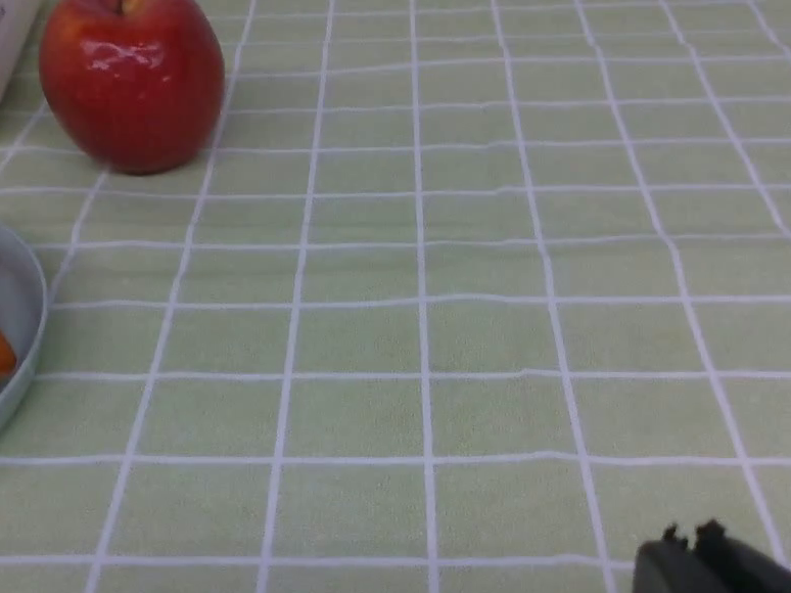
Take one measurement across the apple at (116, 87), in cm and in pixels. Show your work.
Actual span ≈ 7.6 cm
Edges: (42, 87), (223, 87)
Apparent span = 223 - 42 = 181 px
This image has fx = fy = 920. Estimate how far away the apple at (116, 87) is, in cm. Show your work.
Depth = focal length × actual span / apparent span = 920 × 7.6 / 181 = 38.6 cm
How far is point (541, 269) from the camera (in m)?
0.356
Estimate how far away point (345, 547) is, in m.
0.267
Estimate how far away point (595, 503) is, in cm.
27.2
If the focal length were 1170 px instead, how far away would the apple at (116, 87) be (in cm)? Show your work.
Depth = focal length × actual span / apparent span = 1170 × 7.6 / 181 = 49.1 cm
